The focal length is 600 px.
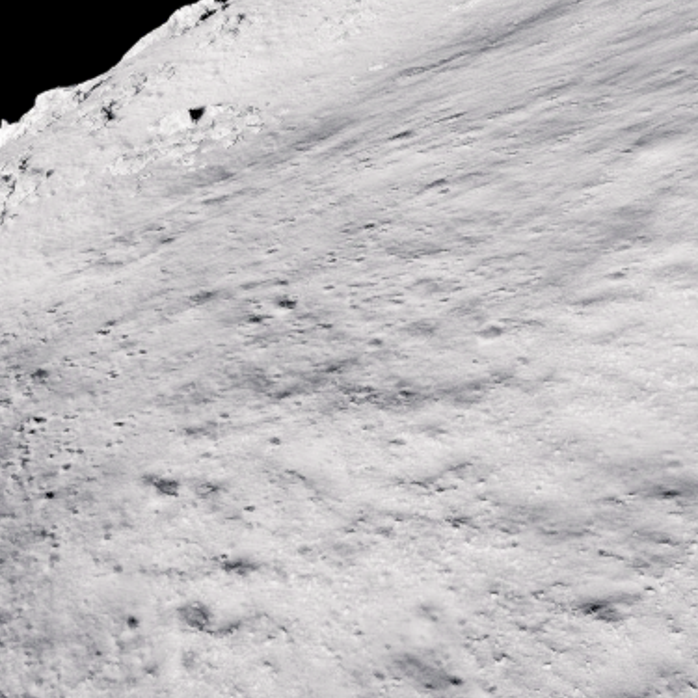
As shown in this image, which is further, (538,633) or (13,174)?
(13,174)

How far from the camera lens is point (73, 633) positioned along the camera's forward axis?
36.7 feet

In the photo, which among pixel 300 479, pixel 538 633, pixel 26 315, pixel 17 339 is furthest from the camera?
pixel 26 315

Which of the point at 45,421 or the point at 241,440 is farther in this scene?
the point at 45,421

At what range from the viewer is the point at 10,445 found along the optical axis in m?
17.3

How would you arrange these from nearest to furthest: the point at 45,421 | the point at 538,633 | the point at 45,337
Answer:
the point at 538,633 → the point at 45,421 → the point at 45,337

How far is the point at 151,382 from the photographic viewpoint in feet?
54.7

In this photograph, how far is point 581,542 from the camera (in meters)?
8.84

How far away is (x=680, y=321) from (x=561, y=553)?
4743 mm

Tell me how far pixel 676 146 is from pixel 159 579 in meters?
14.7

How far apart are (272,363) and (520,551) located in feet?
25.7

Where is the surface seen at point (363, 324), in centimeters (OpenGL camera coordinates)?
(32, 67, -1476)

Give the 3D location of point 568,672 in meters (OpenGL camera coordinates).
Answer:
(2.57, -3.78, -7.73)

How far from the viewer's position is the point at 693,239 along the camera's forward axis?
11856mm

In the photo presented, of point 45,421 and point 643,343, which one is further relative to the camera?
point 45,421

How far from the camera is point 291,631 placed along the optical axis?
9622 mm

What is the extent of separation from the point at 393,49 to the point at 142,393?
28.7 metres

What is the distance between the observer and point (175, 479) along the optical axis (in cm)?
1333

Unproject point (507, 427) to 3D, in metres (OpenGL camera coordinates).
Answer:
(2.72, -1.30, -10.82)

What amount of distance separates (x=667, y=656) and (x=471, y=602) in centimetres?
237

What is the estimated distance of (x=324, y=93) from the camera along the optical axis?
34.4 m

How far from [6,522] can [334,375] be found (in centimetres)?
878

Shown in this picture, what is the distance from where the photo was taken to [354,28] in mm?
39116
